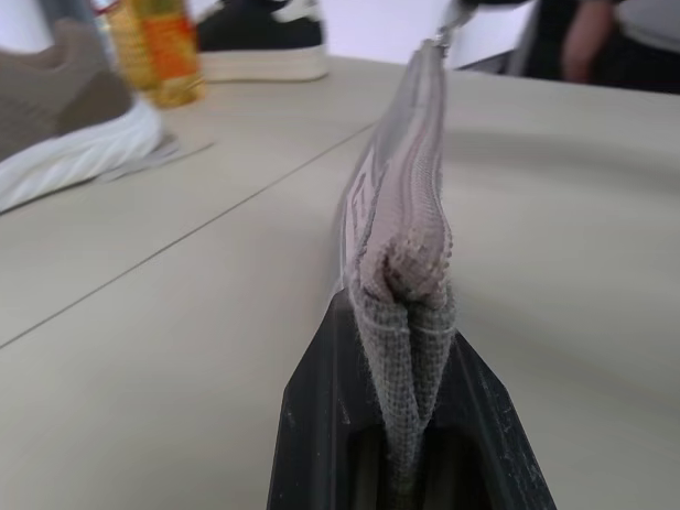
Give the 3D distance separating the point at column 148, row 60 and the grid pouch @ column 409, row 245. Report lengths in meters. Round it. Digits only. 0.52
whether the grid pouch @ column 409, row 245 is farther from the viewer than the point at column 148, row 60 Nope.
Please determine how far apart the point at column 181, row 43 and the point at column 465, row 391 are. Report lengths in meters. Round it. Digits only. 0.54
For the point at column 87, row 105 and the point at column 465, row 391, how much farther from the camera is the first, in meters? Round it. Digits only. 0.27
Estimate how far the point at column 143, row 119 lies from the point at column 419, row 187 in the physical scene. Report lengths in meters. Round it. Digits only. 0.37
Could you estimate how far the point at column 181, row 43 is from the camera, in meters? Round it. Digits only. 0.49
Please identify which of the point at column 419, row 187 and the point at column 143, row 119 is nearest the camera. point at column 419, row 187
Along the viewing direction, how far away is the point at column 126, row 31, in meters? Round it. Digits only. 0.46
